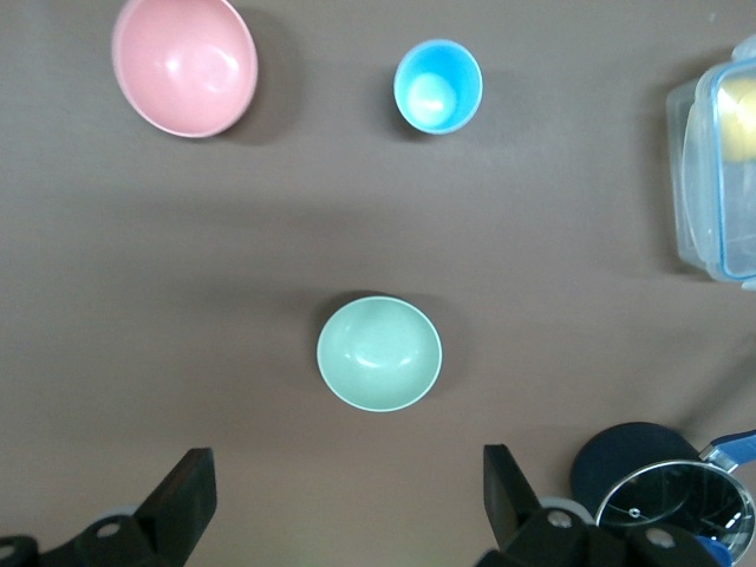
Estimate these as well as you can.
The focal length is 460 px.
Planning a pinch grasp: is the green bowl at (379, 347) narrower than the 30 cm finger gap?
yes
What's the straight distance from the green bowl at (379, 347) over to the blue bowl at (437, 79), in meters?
about 0.299 m
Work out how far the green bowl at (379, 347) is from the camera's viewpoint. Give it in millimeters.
about 542 mm
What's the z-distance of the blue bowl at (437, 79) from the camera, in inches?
about 18.1 in
